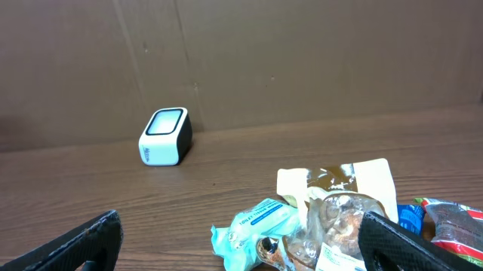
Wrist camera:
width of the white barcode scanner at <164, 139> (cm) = 11
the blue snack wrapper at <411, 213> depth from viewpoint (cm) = 27
